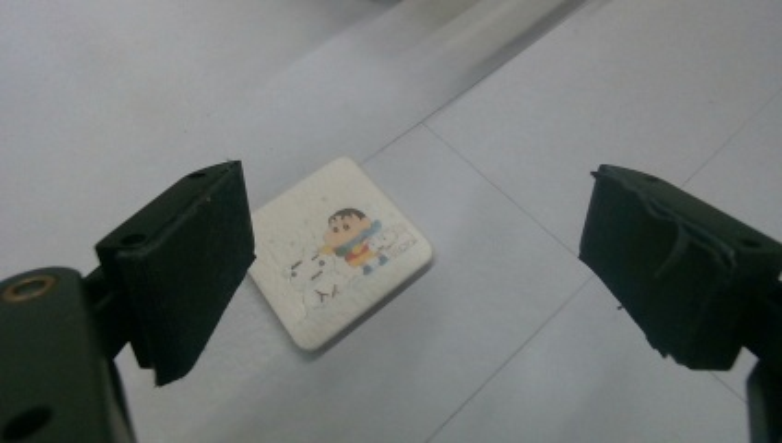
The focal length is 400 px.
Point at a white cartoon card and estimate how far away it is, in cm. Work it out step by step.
Pixel: (343, 250)
Edge pixels: (264, 296), (390, 204)
Apparent size = √((390 - 264)² + (296 - 204)²) = 156 px
True size ≈ 5.7 cm
Depth = focal length · true size / apparent size = 400 · 5.7 / 156 = 14.6 cm
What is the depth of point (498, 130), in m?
0.173
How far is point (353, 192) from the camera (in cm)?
15.6
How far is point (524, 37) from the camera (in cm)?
19.8
